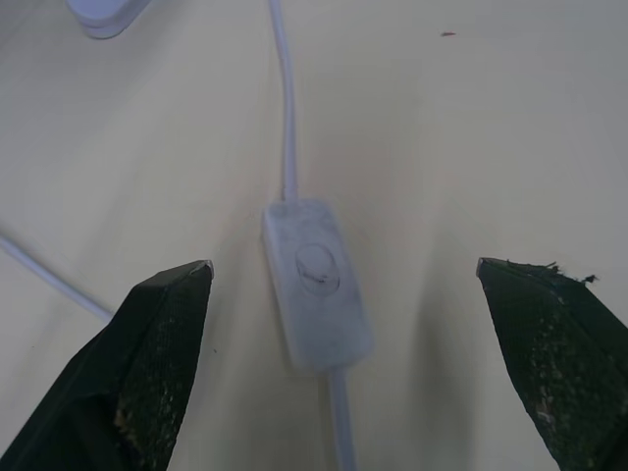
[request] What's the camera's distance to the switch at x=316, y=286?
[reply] Approx. 126 millimetres.
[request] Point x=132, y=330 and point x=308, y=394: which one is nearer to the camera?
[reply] Point x=132, y=330.
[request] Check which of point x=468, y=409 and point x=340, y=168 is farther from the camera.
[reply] Point x=340, y=168.
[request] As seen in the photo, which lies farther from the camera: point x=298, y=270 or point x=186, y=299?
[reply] Point x=298, y=270.
